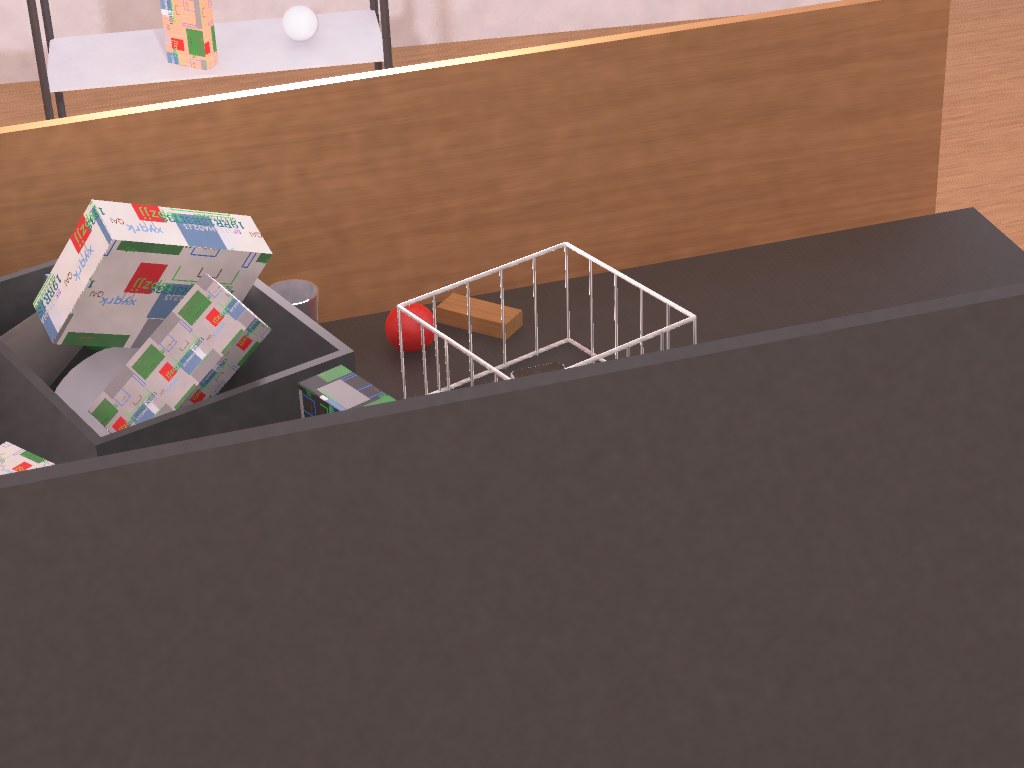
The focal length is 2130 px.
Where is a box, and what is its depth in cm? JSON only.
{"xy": [182, 358], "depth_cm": 220.0}
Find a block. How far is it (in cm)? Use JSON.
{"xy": [481, 316], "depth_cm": 271.6}
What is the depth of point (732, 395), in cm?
187.1
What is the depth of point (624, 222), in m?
2.979
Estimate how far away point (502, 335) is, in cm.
262.3
